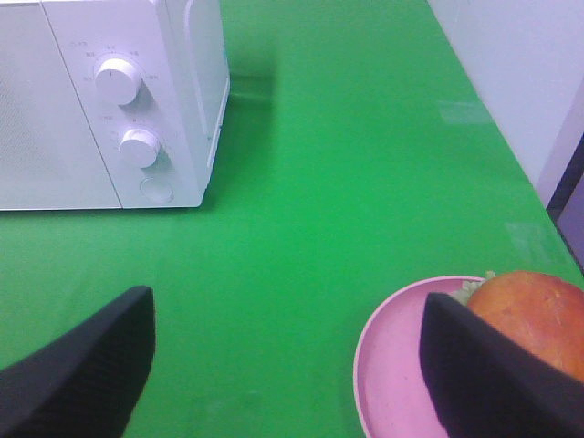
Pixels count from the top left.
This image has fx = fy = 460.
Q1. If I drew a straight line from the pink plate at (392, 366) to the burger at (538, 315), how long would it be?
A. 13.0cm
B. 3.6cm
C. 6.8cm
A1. A

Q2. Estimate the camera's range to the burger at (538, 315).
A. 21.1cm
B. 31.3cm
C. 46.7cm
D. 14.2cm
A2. B

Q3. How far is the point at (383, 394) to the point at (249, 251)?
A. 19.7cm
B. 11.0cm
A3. A

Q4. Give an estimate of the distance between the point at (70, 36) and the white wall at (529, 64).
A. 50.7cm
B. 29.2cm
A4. A

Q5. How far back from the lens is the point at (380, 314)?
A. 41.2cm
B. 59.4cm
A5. A

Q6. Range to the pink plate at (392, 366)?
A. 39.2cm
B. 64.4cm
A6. A

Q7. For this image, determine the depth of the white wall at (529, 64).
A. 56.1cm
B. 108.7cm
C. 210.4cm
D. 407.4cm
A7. A

